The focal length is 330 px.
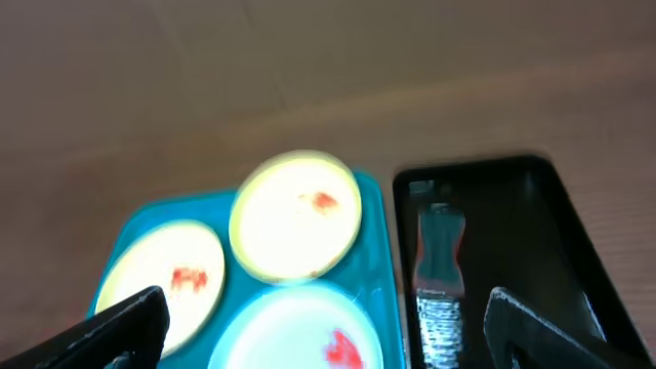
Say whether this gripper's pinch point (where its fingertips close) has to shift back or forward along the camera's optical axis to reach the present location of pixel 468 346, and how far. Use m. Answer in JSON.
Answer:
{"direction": "forward", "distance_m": 0.231}

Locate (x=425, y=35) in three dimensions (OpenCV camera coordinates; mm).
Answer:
(161, -236, 527)

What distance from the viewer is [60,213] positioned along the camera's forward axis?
2.019 ft

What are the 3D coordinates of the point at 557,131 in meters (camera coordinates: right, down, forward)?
(0.317, -0.070, 0.450)

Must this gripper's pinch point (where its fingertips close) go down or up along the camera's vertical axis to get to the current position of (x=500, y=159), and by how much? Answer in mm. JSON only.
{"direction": "up", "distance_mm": 64}

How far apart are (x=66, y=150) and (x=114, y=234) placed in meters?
0.344

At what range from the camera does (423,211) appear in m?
0.425

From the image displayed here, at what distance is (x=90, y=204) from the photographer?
607 millimetres

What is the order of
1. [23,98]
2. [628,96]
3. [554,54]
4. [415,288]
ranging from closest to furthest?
1. [415,288]
2. [628,96]
3. [554,54]
4. [23,98]

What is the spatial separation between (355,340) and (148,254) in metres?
0.330

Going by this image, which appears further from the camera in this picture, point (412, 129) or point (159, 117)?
point (159, 117)

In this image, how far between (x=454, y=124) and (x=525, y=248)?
0.212 metres

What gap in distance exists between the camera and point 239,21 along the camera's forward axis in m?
0.523

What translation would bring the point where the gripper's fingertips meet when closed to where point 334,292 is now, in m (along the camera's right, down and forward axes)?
(0.011, 0.090, 0.284)

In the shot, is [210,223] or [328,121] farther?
[328,121]

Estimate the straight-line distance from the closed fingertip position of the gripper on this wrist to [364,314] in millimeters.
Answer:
291

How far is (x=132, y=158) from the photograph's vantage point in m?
0.659

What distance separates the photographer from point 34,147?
0.780m

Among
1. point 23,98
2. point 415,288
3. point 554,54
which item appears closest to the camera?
point 415,288

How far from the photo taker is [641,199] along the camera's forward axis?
371 mm

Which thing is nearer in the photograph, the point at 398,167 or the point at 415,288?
the point at 415,288

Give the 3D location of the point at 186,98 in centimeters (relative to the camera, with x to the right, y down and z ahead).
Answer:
(-27.1, -16.5, 64.7)

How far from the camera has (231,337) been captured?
374mm

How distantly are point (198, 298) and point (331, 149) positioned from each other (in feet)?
0.952

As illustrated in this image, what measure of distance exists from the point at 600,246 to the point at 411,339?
0.742ft

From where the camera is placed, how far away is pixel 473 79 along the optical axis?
0.550 metres

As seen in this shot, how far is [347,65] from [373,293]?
38.4 cm
